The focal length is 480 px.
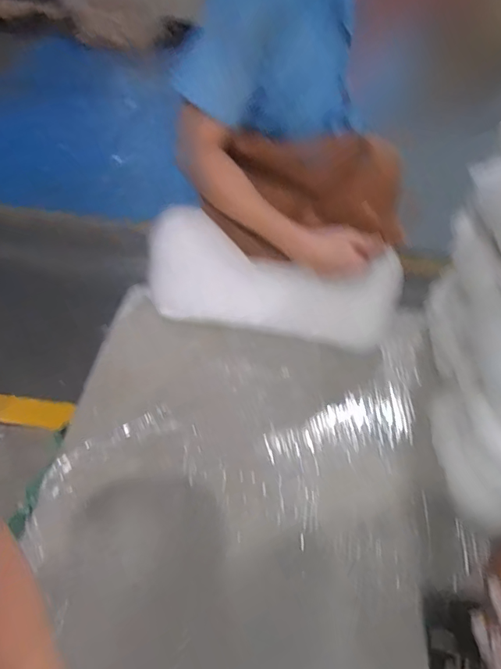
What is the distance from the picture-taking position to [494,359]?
2.185ft

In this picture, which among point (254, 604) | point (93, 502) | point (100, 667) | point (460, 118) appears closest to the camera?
point (100, 667)

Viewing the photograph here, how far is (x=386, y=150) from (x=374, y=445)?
1.733ft

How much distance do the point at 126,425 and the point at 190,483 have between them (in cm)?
14.2

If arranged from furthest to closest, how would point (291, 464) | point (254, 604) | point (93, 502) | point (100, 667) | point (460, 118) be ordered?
point (460, 118), point (291, 464), point (93, 502), point (254, 604), point (100, 667)

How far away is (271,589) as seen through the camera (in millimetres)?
641

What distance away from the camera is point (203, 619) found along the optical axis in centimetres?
61.2

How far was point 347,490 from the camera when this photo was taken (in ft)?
2.411

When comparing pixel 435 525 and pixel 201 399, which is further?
pixel 201 399

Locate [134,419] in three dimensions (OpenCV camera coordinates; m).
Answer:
(-0.191, 0.140, 0.785)

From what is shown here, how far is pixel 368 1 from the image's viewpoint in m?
0.684

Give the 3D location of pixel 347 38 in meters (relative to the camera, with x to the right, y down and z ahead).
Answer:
(0.151, -0.458, 0.738)

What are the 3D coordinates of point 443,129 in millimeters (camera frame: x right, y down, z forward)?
(349, -370, 861)

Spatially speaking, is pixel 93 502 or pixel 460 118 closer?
pixel 93 502

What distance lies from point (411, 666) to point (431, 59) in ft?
2.874

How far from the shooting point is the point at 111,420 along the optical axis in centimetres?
77.2

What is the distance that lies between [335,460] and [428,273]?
456 millimetres

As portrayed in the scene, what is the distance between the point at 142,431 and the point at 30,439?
1.031 meters

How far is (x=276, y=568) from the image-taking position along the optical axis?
25.97 inches

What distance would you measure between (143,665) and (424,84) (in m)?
0.950

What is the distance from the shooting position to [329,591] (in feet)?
2.091

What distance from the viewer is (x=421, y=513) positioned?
0.710 meters

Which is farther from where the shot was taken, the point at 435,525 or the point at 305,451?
the point at 305,451
